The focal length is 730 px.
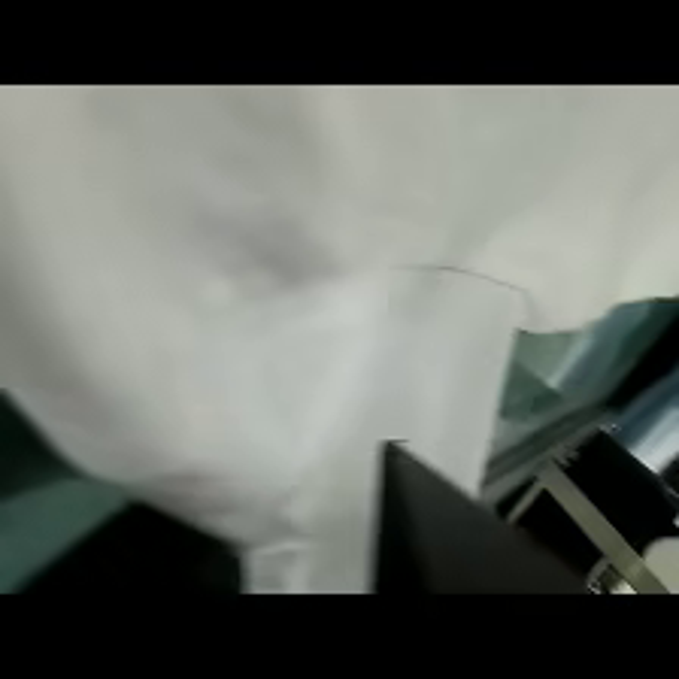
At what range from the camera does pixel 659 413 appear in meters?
0.722

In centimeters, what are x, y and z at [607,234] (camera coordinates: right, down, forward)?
(11.3, -4.5, 28.3)

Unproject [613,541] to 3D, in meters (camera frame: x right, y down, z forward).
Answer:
(0.267, 0.171, 0.654)

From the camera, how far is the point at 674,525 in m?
0.654

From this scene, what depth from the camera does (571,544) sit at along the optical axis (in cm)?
66.9

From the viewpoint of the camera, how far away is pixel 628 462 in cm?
67.5

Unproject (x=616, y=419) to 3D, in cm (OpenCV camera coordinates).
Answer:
(28.9, 6.6, 70.2)

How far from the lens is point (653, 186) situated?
278mm

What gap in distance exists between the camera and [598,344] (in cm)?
42.4

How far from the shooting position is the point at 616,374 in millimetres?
529

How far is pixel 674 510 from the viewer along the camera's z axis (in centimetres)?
65.6

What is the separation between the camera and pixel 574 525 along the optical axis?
2.191 feet
